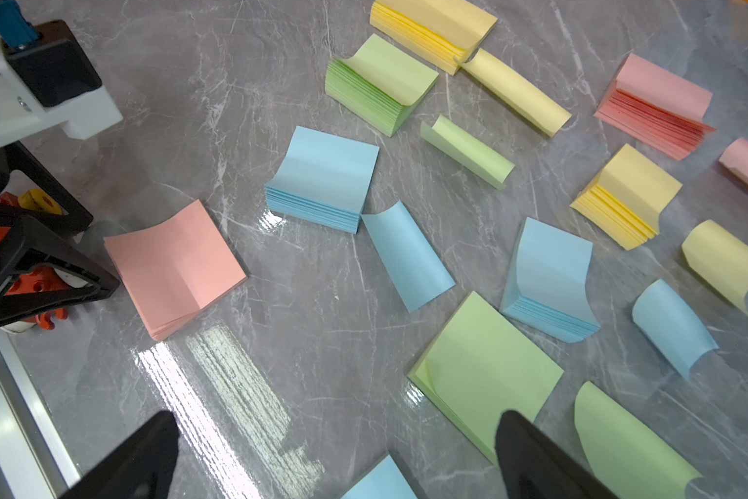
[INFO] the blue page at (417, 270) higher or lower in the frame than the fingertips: higher
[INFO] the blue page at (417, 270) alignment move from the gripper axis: right by 60 millimetres, down by 45 millimetres
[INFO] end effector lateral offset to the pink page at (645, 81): right by 283 millimetres
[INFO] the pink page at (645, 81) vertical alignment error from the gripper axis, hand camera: up by 75 millimetres
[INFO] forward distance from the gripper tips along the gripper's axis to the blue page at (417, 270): 157 millimetres
